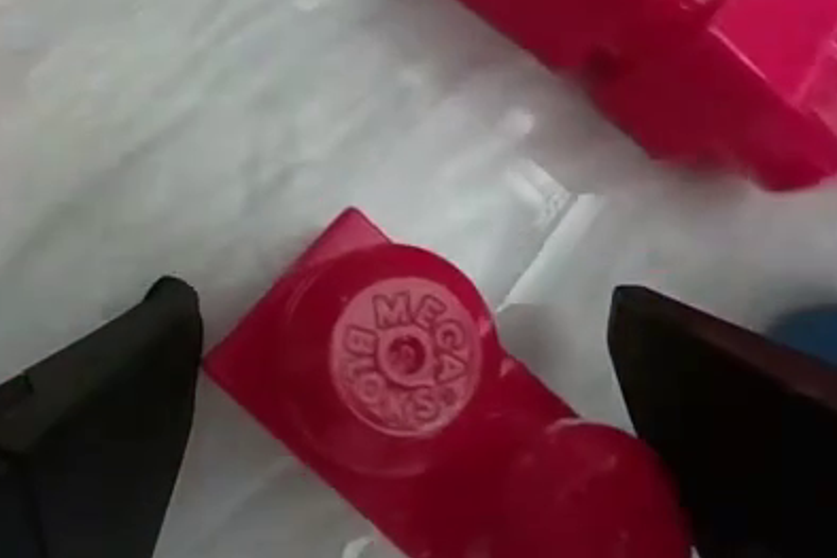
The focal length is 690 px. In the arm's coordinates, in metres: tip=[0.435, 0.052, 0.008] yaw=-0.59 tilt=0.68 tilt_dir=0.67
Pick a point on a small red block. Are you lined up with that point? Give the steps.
Small red block: at (404, 359)
Going straight down, the gripper lands at: (407, 328)
Error right in the image ~ -0.009 m
Error up in the image ~ -0.006 m
Image right, in the arm's axes = (cos(yaw), sin(yaw)) = (cos(-0.59), sin(-0.59)) = (0.831, -0.556)
Image up, in the arm's axes = (-sin(yaw), cos(yaw)) = (0.556, 0.831)
Move = error right * image right + error up * image up = -0.009 * (0.831, -0.556) + (-0.006) * (0.556, 0.831) = (-0.011, 0.000) m
New position = tip + move = (0.435, 0.052) + (-0.011, 0.000) = (0.424, 0.052) m
Distance to move = sqrt((-0.011)**2 + 0.000**2) = 0.011 m
Lined up (within 0.02 m)? 0.011 < 0.02, so yes
